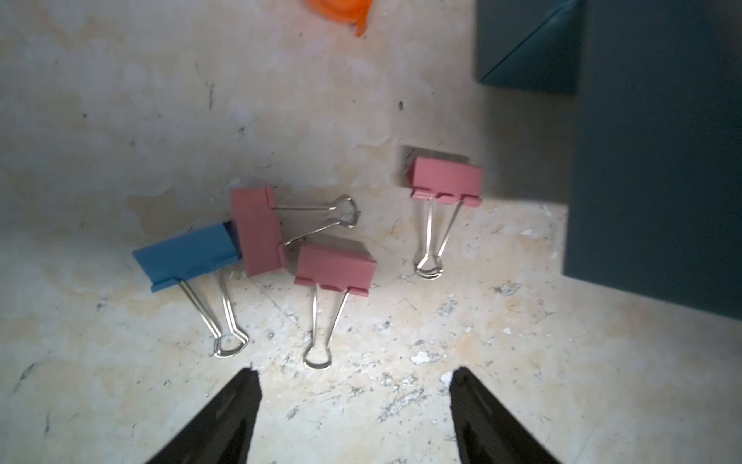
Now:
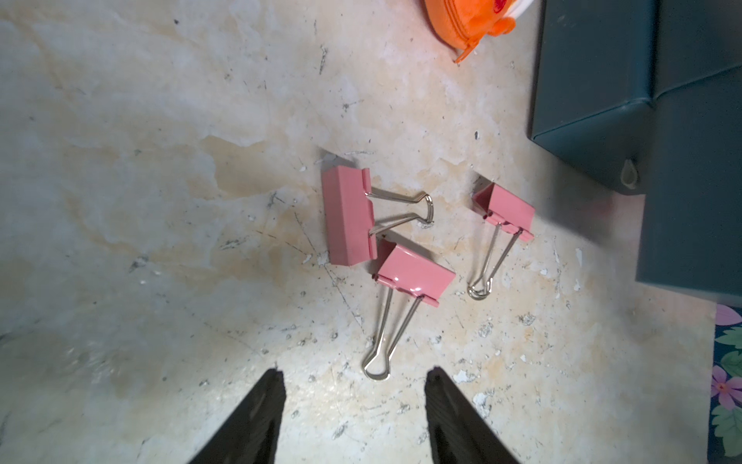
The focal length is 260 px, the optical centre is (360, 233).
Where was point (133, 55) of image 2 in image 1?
[63, 153]
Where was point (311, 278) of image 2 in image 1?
[239, 290]
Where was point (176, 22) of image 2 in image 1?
[85, 116]
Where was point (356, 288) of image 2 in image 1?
[284, 291]
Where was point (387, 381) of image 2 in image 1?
[333, 369]
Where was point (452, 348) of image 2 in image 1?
[405, 331]
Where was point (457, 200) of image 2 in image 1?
[387, 182]
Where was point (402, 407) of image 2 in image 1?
[354, 391]
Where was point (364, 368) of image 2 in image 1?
[306, 359]
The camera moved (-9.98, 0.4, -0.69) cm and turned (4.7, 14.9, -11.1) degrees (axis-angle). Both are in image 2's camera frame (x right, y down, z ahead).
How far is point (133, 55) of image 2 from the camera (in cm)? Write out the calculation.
Same point in image 1: (63, 153)
Lens distortion: small, but non-square pixels can throw off triangulation
Depth by eye ≈ 11.7 cm
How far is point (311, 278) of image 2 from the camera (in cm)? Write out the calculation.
Same point in image 1: (239, 290)
Lens distortion: small
Without the rotation = (239, 290) rotated by (-4.7, -14.9, 11.1) degrees = (126, 289)
Shift in x = 126 - 311 = -185 px
Pixels from centre = 126 - 360 = -234 px
Depth = (focal length × move right - pixels from centre × move ahead) / shift = (260 × (-9.98) - (-234) × (-0.69)) / (-185) = (-2594.8 - 161.46) / (-185) = -2756.26 / (-185) = 14.9 cm
